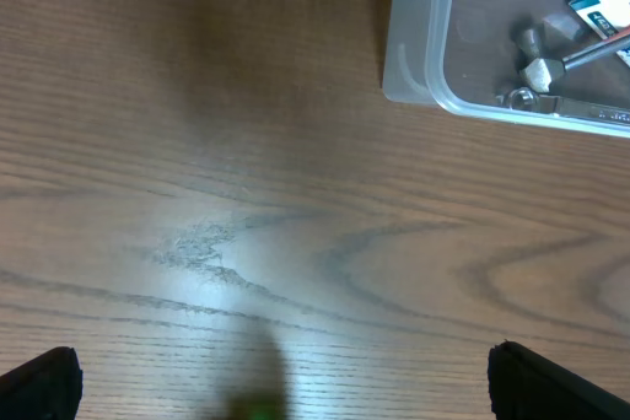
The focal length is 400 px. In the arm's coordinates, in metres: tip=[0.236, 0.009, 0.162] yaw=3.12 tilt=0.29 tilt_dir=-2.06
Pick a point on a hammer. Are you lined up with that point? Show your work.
Hammer: at (547, 69)
Where the gripper would land: (261, 220)
Offset right in the image ~ 0.189 m
Offset up in the image ~ 0.100 m
Image right, in the arm's axes = (cos(yaw), sin(yaw)) = (cos(3.12), sin(3.12)) = (-1.000, 0.022)
Image up, in the arm's axes = (-sin(yaw), cos(yaw)) = (-0.022, -1.000)
Move = offset right * image right + offset up * image up = 0.189 * (-1.000, 0.022) + 0.100 * (-0.022, -1.000) = (-0.191, -0.096) m
New position = tip + move = (0.236, 0.009) + (-0.191, -0.096) = (0.045, -0.087) m
Distance to move = sqrt((-0.191)**2 + (-0.096)**2) = 0.214 m
Lined up (within 0.02 m)? 0.214 >= 0.02, so no
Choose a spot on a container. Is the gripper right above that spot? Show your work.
Container: at (455, 62)
Where the gripper would land: (261, 220)
Offset right in the image ~ 0.125 m
Offset up in the image ~ 0.103 m
Image right, in the arm's axes = (cos(yaw), sin(yaw)) = (cos(3.12), sin(3.12)) = (-1.000, 0.022)
Image up, in the arm's axes = (-sin(yaw), cos(yaw)) = (-0.022, -1.000)
Move = offset right * image right + offset up * image up = 0.125 * (-1.000, 0.022) + 0.103 * (-0.022, -1.000) = (-0.127, -0.100) m
New position = tip + move = (0.236, 0.009) + (-0.127, -0.100) = (0.109, -0.091) m
Distance to move = sqrt((-0.127)**2 + (-0.100)**2) = 0.162 m
Lined up (within 0.02 m)? 0.162 >= 0.02, so no
